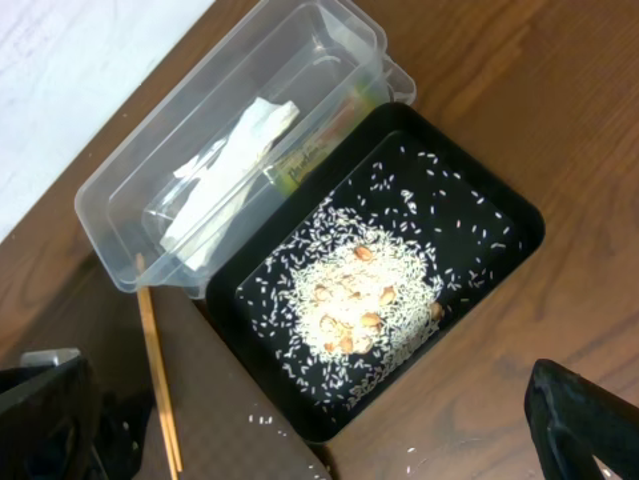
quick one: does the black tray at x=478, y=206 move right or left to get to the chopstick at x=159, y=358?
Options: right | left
left
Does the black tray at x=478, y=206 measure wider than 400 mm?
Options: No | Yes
No
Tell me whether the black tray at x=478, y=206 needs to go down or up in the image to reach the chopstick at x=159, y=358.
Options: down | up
down
